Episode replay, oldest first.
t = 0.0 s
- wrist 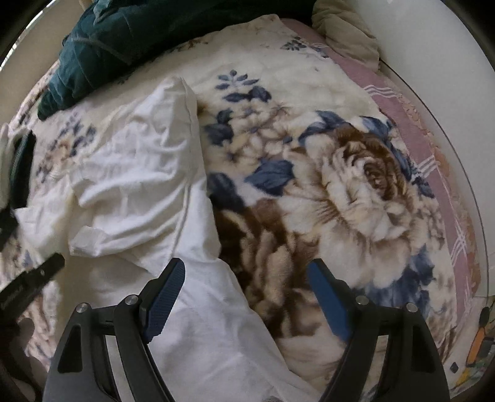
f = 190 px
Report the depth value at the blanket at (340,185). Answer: 20.1 cm
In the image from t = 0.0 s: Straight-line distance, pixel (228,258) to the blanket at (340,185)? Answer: 15.0 cm
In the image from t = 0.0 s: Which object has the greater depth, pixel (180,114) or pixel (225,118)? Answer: pixel (225,118)
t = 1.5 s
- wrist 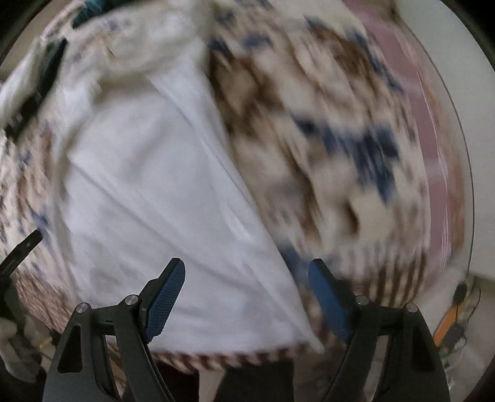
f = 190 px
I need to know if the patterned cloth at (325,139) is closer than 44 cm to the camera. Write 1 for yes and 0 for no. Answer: 1
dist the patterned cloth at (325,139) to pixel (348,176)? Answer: 5.5 cm
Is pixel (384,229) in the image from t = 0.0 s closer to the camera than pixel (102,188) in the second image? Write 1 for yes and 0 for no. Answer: 1
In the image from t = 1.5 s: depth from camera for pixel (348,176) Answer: 21.3 cm
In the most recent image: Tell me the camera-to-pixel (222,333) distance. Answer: 22.8 cm
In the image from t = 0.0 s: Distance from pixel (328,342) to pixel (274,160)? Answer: 21.5 cm
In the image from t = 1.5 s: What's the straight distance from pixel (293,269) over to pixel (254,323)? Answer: 9.3 cm
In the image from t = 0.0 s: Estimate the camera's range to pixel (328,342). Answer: 15.2 cm
